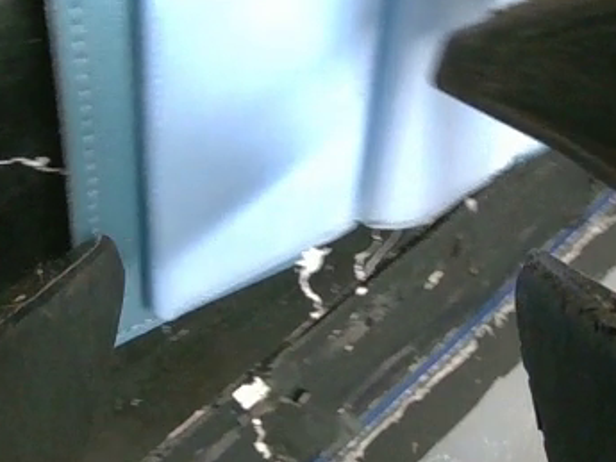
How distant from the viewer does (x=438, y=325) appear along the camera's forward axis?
0.285 metres

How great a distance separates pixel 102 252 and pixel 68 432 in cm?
3.2

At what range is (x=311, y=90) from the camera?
16.4cm

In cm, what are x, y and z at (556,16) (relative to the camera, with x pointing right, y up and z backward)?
(4.4, 3.8, -13.2)

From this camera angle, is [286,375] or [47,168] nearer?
[47,168]

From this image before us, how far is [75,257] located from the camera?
0.133 meters

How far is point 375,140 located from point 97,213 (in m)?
0.072

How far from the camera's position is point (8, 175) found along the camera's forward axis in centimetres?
14.1

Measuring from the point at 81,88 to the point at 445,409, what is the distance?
23.0 centimetres

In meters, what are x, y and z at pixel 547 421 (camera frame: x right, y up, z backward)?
(0.040, -0.031, -0.129)

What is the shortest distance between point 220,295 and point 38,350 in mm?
72

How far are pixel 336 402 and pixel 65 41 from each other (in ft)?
0.559

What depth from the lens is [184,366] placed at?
20.2 centimetres

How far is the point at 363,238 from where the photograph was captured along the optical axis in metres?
0.223

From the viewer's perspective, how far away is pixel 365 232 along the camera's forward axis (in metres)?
0.221

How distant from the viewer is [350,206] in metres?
0.195

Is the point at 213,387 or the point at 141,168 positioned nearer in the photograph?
the point at 141,168

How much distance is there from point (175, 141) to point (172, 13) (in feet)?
0.085

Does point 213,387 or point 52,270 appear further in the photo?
point 213,387

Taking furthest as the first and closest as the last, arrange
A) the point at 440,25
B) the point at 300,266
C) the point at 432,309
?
the point at 432,309 → the point at 300,266 → the point at 440,25

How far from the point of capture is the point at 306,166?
17.6cm

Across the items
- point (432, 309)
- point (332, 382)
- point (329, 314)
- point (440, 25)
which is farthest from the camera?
point (432, 309)

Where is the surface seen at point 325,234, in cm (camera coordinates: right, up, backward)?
(0.5, -0.1, -19.4)
